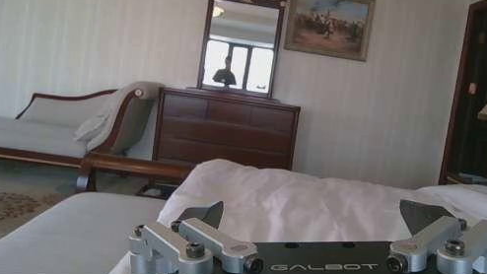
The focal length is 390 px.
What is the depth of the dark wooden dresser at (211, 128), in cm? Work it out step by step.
Actual size ≈ 113.9 cm
Edges: (157, 123), (295, 138)
Size in the image = √((295 - 157)² + (138 - 123)²) = 139 px
Depth = focal length · actual size / size in the image = 390 · 113.9 / 139 = 319.6 cm
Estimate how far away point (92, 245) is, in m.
1.133
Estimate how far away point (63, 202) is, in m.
1.452
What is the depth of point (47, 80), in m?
3.510
